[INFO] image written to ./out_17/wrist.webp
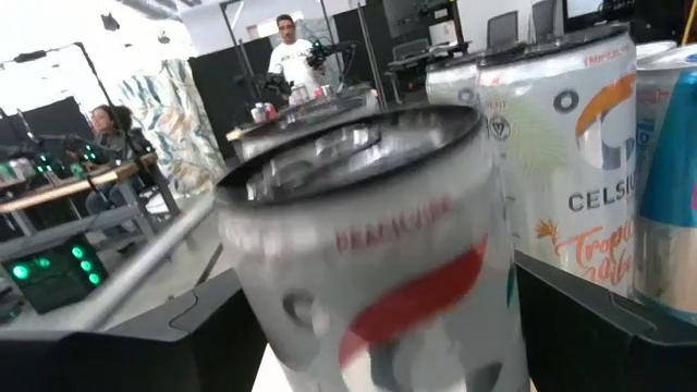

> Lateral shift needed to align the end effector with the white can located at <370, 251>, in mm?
7 to the left
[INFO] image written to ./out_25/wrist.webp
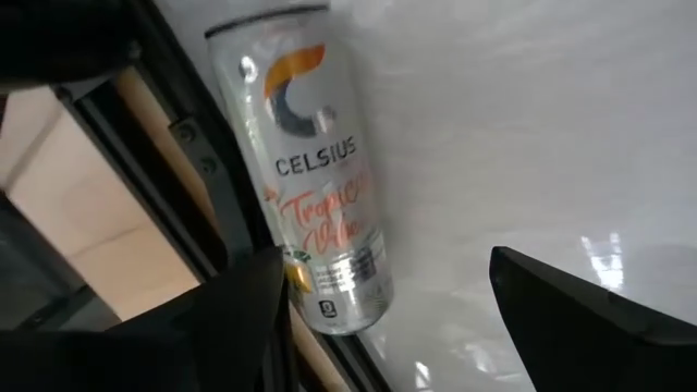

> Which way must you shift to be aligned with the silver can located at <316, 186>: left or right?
left
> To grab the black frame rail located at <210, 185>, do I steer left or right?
left
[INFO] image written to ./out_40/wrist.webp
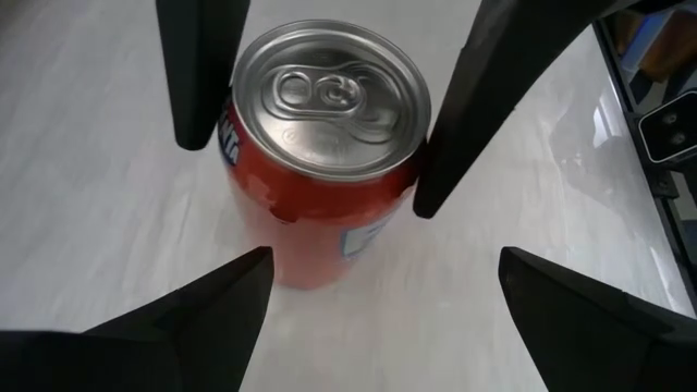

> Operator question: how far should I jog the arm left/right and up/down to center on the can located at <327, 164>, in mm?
16 to the left, 35 up
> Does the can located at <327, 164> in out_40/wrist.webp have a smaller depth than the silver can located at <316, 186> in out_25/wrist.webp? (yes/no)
Yes.
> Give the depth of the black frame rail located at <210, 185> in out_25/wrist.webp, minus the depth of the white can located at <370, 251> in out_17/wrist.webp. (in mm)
122
